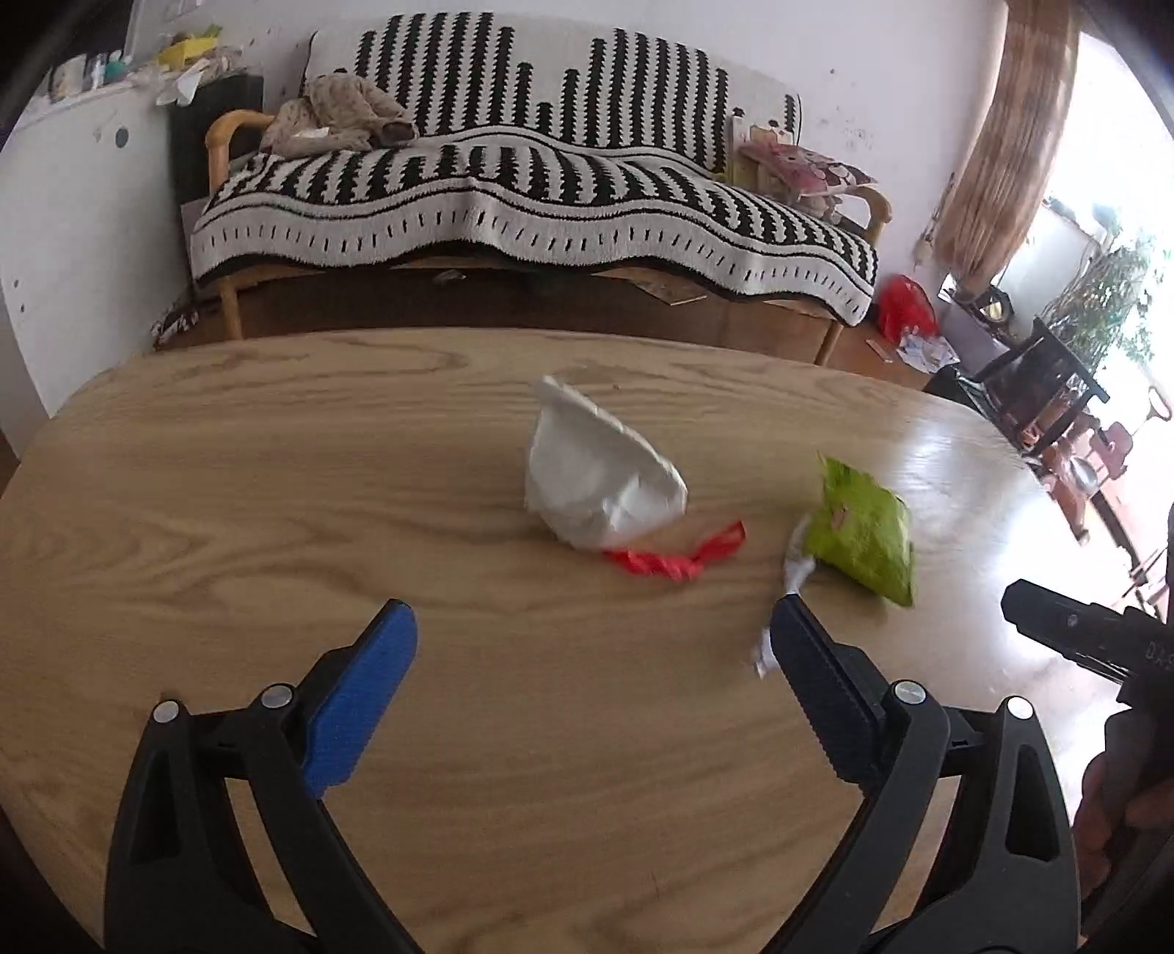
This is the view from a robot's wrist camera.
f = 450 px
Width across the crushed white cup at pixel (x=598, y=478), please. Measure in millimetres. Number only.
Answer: 70
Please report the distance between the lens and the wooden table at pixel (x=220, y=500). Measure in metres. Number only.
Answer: 0.187
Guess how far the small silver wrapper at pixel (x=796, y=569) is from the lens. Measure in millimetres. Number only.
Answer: 216
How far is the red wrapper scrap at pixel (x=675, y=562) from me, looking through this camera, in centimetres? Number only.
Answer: 20.9
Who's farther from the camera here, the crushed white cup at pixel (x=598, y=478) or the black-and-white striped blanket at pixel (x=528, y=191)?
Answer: black-and-white striped blanket
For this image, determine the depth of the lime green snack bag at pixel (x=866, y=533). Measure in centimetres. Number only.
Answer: 21.3
